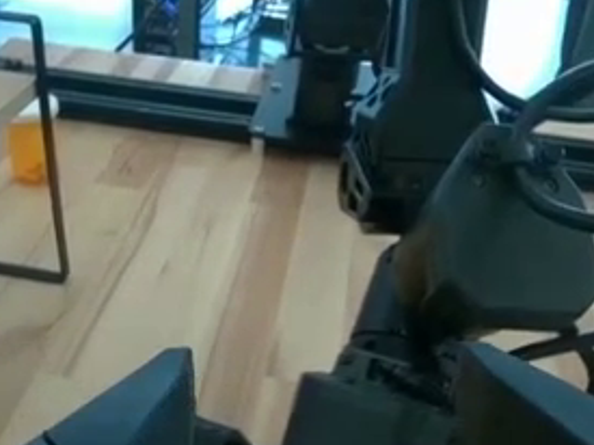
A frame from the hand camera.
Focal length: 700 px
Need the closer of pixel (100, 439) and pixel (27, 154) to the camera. pixel (100, 439)
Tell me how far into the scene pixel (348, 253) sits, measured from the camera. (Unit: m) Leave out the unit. 0.535
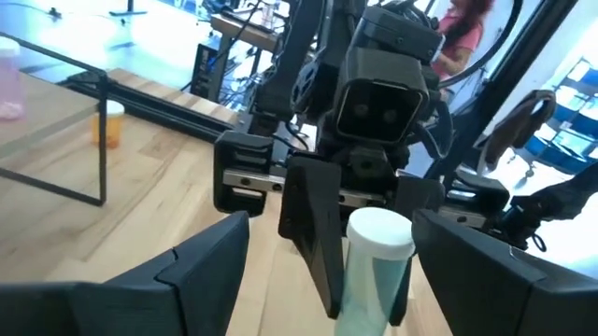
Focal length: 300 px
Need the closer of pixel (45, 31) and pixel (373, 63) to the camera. pixel (373, 63)
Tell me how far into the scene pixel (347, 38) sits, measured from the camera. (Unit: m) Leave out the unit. 0.313
